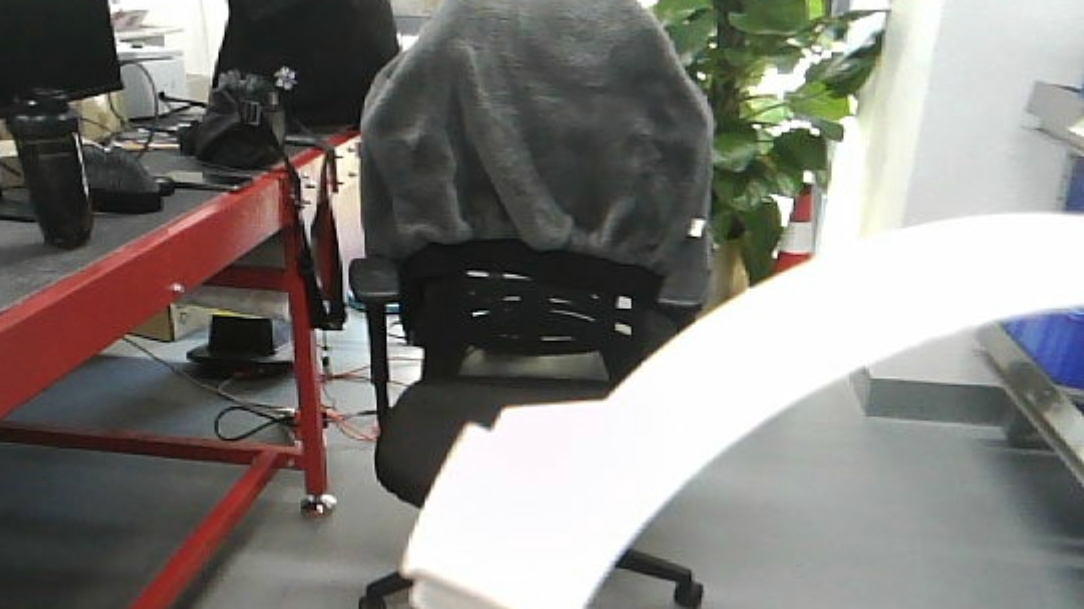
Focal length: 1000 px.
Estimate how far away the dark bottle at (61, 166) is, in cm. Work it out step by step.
Actual size ≈ 7.6 cm
Endpoints: (24, 178), (81, 161)
Size in pixels = √((81 − 24)² + (178 − 161)²) = 59 px
Distance = focal length × actual size / size in pixels = 1000 × 7.6 / 59 = 128.8 cm
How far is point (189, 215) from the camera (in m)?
1.559
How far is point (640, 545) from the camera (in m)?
2.065
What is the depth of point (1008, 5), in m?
2.139
